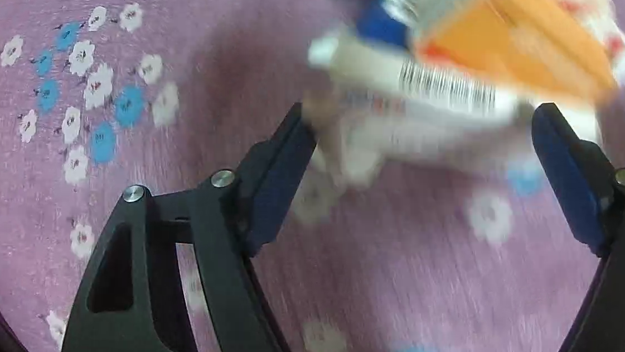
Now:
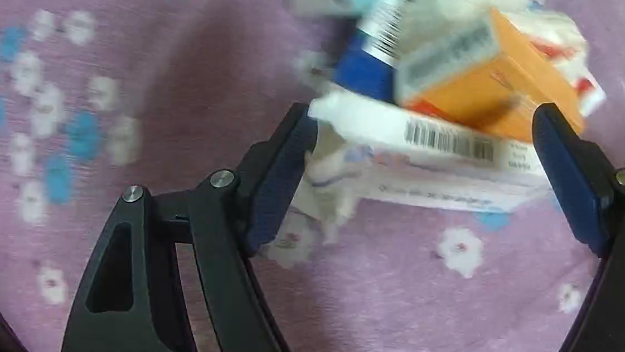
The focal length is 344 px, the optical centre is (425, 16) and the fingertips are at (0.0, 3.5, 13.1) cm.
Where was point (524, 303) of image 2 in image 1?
[558, 275]
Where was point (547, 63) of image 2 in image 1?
[568, 18]
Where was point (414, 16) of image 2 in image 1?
out of view
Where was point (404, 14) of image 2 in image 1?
out of view
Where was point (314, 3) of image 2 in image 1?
out of view
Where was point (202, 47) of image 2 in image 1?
[241, 24]
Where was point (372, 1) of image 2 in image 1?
out of view
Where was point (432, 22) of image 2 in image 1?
out of view
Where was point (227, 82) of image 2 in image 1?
[263, 52]
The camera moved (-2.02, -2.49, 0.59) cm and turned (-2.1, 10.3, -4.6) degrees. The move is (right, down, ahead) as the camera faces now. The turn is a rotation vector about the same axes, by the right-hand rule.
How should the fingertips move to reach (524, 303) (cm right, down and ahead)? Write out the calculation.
Same point in image 1: (558, 275)
Lens distortion: noticeable, but triangulation still works here
Without the rotation = (558, 275) rotated by (2.1, -10.3, 4.6) degrees = (470, 252)
Disparity in x = 470 − 524 = -54 px
Pixels from centre = 470 − 425 = 45 px
Depth = (focal length × move right − pixels from centre × move ahead) / disparity = (344 × (-2.02) − 45 × 0.59) / (-54) = (-694.88 − 26.55) / (-54) = -721.43 / (-54) = 13.4 cm
Right of the camera ≈ 5.5 cm
Down from the camera ≈ 15.8 cm
From the fingertips = (right, down, depth) − fingertips = (5.5, 15.8, 13.4) − (0.0, 3.5, 13.1) = (5.5, 12.3, 0.3) cm
Between the fingers? no
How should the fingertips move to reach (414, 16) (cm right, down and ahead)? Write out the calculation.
Same point in image 1: out of view, so can't triangulate
Depth by eye ≈ 15.7 cm
Right of the camera = (x − centre x) × depth / focal length = (414 − 425) × 15.7 / 344 = -0.5 cm
Down from the camera = (y − centre y) × depth / focal length = (16 − 16) × 15.7 / 344 = 0.0 cm
From the fingertips = (right, down, depth) − fingertips = (-0.5, 0.0, 15.7) − (0.0, 3.5, 13.1) = (-0.5, -3.5, 2.6) cm
Between the fingers? no
